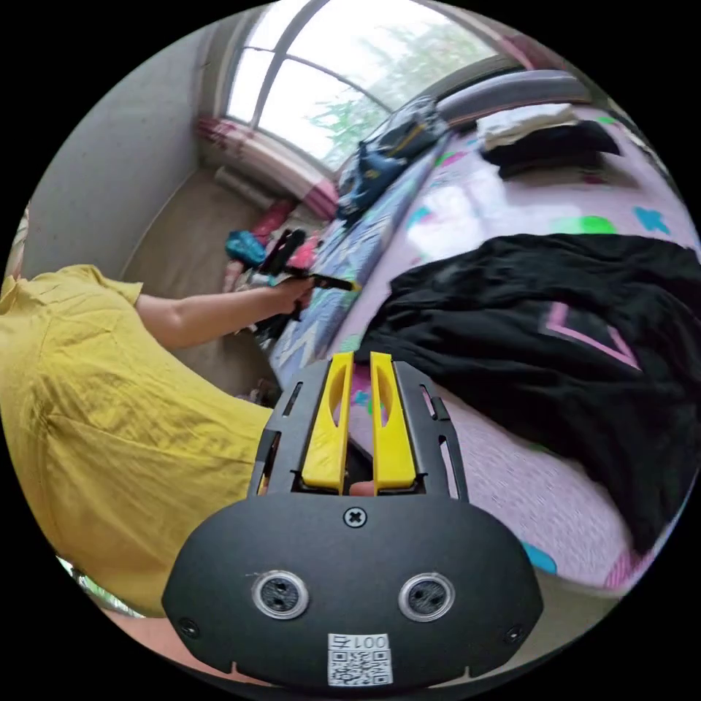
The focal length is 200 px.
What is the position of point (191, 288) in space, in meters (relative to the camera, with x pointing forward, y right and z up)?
(2.089, -2.077, 0.883)

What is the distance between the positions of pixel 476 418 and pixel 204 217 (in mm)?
3376

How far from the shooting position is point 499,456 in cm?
19.5

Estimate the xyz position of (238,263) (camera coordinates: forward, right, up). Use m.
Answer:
(2.032, -1.325, 1.082)

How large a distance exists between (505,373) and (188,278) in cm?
311.7

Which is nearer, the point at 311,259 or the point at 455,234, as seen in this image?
the point at 455,234

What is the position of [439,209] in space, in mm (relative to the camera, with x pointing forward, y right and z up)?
(534, 287, 481)

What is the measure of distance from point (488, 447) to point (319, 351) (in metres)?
0.569

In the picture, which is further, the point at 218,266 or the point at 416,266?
the point at 218,266

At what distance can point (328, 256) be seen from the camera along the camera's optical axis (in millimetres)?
1129

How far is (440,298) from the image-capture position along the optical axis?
381mm

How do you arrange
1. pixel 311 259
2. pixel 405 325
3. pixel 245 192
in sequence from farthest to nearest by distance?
pixel 245 192, pixel 311 259, pixel 405 325

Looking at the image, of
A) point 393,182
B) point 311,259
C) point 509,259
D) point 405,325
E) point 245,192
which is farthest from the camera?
point 245,192

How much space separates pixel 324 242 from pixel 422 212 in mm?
1101

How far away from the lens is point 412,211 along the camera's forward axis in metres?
0.672

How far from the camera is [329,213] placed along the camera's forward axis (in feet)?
6.878

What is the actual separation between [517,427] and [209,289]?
3.048 metres

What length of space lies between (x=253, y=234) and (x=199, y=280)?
3.005ft

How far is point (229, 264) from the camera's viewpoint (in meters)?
2.021

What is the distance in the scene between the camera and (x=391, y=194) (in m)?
0.808

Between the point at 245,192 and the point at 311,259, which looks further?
the point at 245,192

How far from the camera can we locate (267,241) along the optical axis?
2145 millimetres

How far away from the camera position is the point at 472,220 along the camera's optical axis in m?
0.402
